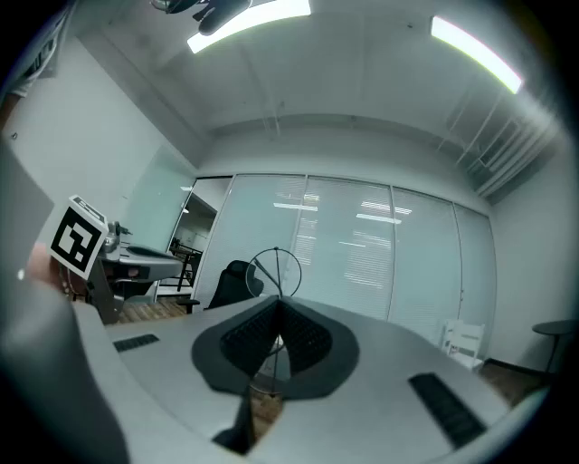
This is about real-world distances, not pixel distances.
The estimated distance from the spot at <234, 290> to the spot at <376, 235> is 1.63m.
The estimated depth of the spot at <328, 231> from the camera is 1.49m.
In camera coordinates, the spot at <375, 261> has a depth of 1.29m.
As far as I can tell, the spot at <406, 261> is 1.22m from the camera.
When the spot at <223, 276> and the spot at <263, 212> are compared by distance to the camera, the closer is the spot at <223, 276>.
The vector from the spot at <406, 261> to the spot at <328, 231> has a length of 0.96m.
